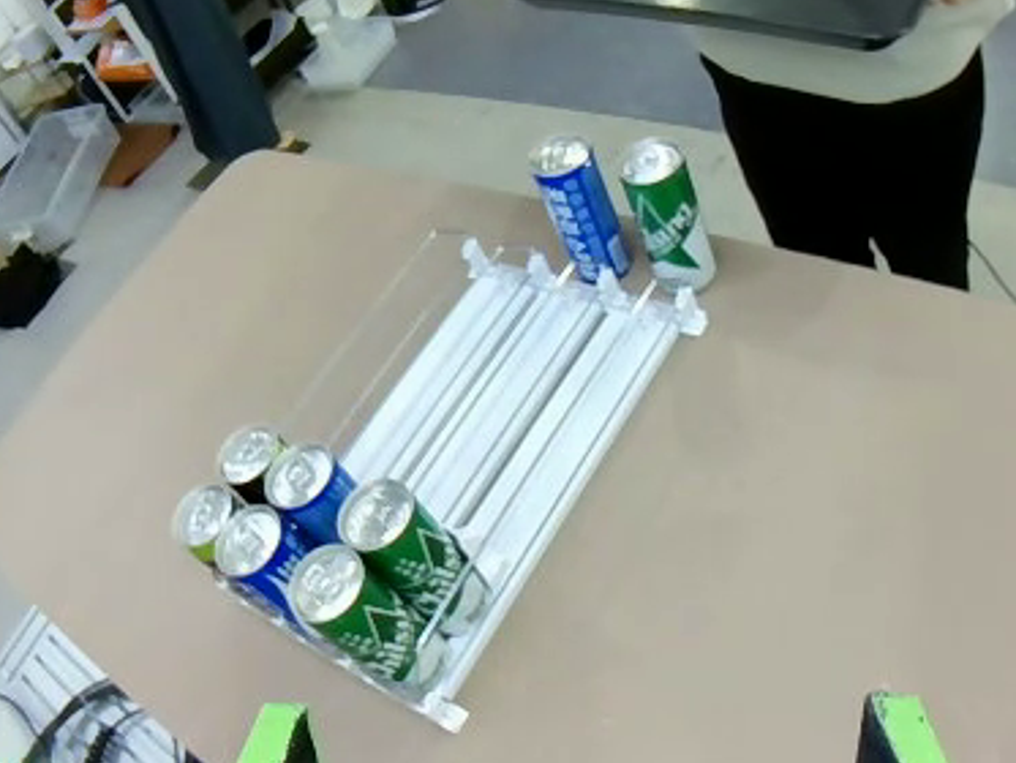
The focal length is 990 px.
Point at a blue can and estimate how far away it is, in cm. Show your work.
Location: (306, 480)
Edge pixels: (292, 519), (337, 465)
Span in pixels = sqrt((337 - 292)^2 + (519 - 465)^2) = 70 px
Actual span ≈ 4.6 cm
Depth = focal length * actual span / span in pixels = 990 * 4.6 / 70 = 65.1 cm
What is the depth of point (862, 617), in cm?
61.5
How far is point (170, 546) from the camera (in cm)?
82.1
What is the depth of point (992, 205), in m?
1.988
